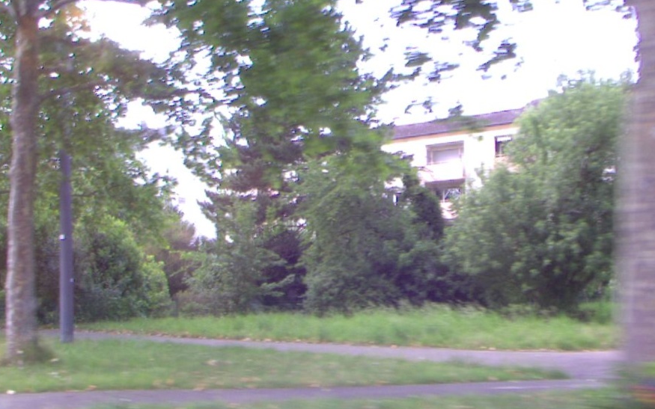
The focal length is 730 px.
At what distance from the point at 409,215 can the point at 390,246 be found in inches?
52.7

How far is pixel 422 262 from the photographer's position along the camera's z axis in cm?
2771

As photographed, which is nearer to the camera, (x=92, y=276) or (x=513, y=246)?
(x=513, y=246)

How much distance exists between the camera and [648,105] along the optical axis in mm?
5818

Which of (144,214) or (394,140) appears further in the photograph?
(144,214)

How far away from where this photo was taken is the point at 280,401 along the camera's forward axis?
9080 millimetres

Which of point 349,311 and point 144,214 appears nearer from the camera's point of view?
point 144,214

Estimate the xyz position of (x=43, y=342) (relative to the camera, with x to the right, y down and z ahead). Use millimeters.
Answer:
(-5141, 2432, 13442)

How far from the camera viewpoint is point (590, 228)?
2332 cm

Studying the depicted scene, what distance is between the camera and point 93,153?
23.7 meters

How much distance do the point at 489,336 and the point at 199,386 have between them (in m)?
9.19

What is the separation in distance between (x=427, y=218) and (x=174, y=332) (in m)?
12.0

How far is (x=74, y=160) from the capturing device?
2351cm

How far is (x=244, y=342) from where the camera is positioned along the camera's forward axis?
18.0 m

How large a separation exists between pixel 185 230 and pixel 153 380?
38767mm

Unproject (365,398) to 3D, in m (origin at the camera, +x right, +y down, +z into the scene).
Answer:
(0.49, 2.36, 9.06)

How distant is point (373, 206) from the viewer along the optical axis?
28.1 meters

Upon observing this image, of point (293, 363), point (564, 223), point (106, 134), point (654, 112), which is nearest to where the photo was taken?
point (654, 112)

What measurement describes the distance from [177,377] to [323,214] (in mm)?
18715

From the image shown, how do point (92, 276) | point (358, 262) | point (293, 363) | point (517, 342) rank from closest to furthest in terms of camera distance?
1. point (293, 363)
2. point (517, 342)
3. point (358, 262)
4. point (92, 276)

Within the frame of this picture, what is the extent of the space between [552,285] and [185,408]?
64.3ft

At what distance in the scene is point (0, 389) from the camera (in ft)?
35.7

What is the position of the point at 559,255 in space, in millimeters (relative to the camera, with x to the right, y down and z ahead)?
(7339, 1535, 22799)
